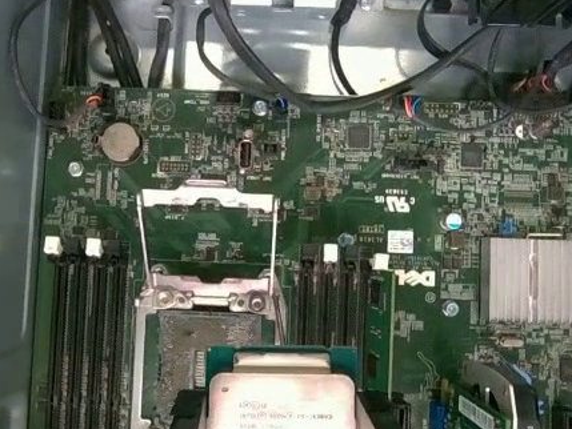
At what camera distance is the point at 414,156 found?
27.6 cm

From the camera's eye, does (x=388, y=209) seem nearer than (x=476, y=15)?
No

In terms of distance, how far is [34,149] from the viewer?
0.258 meters

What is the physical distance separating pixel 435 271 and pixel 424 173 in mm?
50

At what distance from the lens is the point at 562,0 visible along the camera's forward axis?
21.1 cm

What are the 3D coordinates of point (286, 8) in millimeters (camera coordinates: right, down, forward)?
(0, -77, 196)

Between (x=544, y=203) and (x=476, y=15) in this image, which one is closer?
(x=476, y=15)

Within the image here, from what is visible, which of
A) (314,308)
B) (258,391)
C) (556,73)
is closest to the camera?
(258,391)

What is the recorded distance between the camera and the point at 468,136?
0.278 metres

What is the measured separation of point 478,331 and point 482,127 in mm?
103

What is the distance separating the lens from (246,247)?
0.270 metres

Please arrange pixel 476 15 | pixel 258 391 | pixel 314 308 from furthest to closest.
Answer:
1. pixel 314 308
2. pixel 476 15
3. pixel 258 391

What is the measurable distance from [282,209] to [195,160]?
5.1cm

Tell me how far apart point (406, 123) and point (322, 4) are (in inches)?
3.92

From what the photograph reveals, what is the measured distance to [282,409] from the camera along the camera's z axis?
15.3 cm

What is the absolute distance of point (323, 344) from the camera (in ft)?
0.869

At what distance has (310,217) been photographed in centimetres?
27.2

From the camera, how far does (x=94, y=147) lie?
26.9 cm

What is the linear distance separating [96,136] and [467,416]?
217mm

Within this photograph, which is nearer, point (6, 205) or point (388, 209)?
point (6, 205)

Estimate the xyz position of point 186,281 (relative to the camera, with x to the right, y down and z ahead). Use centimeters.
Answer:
(-5.0, 3.3, 26.0)

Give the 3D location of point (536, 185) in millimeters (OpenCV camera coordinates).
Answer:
(128, -15, 279)

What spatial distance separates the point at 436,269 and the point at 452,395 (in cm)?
6.0
